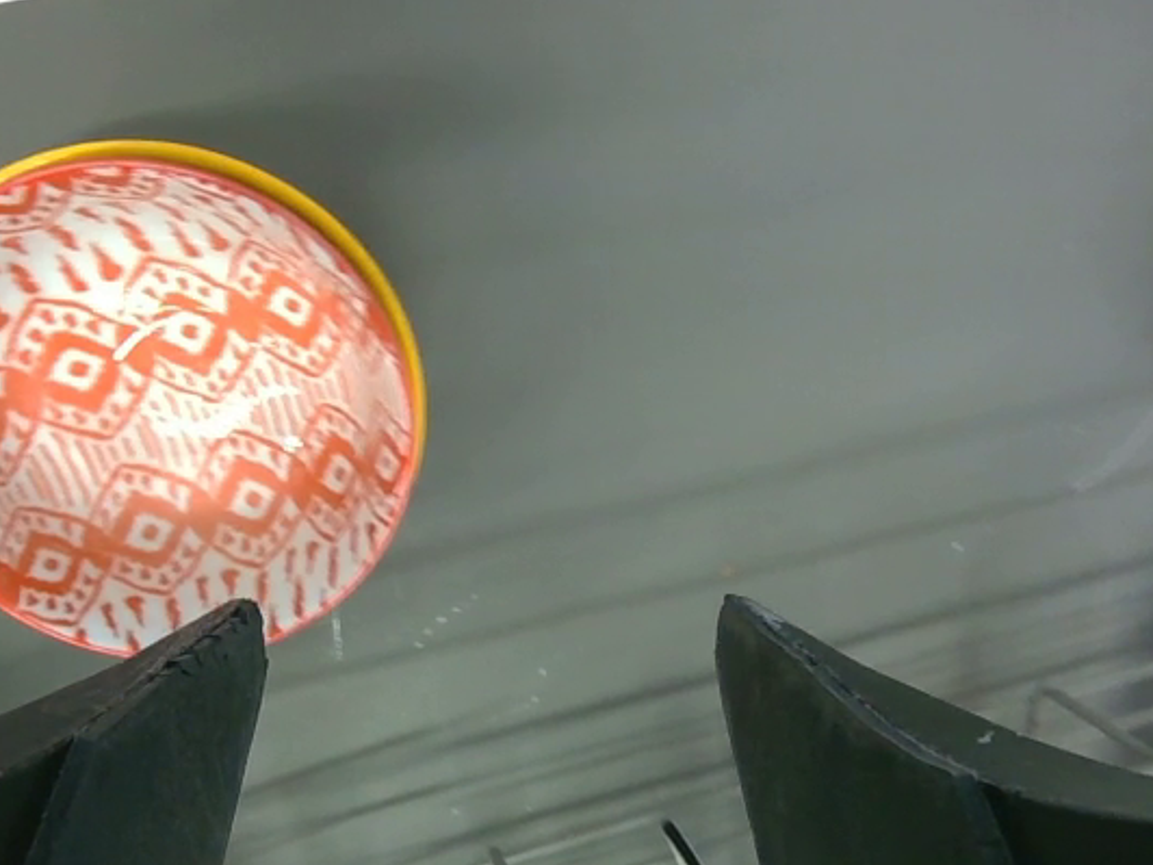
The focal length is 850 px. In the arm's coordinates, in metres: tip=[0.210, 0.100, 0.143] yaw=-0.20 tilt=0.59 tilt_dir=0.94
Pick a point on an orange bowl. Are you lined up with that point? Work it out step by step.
Orange bowl: pixel (150, 399)
Where the gripper would land: (379, 435)
Offset right in the image ≈ -0.064 m
Offset up in the image ≈ 0.021 m
Image right, in the arm's axes = (cos(yaw), sin(yaw)) = (cos(-0.20), sin(-0.20)) = (0.980, -0.199)
Image up, in the arm's axes = (-sin(yaw), cos(yaw)) = (0.199, 0.980)
Move = offset right × image right + offset up × image up = -0.064 × (0.980, -0.199) + 0.021 × (0.199, 0.980) = (-0.059, 0.033) m
Goal = tip + move = (0.210, 0.100) + (-0.059, 0.033) = (0.151, 0.133) m
Distance to move = √((-0.059)² + 0.033²) = 0.068 m
Lined up (within 0.02 m)? 0.068 ≥ 0.02, so no
